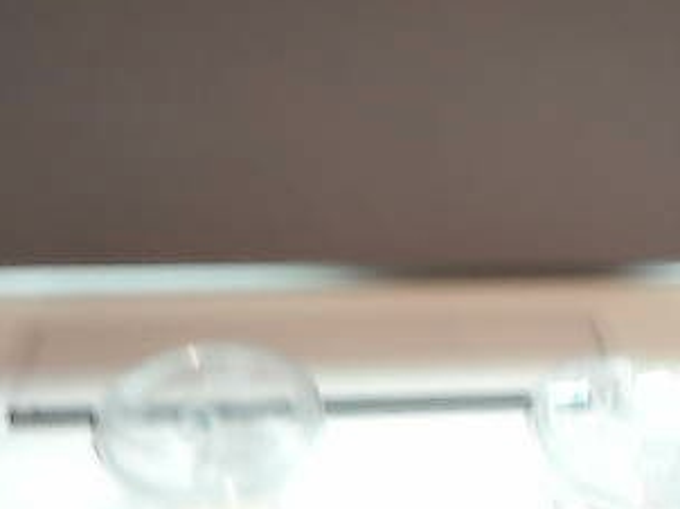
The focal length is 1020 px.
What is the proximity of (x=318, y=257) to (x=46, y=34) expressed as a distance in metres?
0.228

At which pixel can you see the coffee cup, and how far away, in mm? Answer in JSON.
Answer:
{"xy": [622, 498], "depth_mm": 435}

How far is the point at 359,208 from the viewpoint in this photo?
69.0 centimetres

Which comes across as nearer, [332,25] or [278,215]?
[332,25]

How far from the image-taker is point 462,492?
0.578 m

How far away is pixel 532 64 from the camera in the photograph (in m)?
0.626

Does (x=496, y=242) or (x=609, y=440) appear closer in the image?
(x=609, y=440)

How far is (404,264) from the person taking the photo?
2.368 feet

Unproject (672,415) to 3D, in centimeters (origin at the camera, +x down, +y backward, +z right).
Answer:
(7.6, -47.4, 15.6)

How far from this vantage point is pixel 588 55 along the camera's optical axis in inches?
24.53

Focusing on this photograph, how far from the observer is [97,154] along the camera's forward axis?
66.0 cm

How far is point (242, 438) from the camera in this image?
445 millimetres

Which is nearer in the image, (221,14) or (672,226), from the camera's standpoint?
(221,14)

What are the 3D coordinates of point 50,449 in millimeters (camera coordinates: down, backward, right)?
(110, -612, -163)

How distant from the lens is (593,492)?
43.9cm

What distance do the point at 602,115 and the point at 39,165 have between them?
360 mm

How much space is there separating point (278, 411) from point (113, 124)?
266mm

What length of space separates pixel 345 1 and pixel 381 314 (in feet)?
0.756
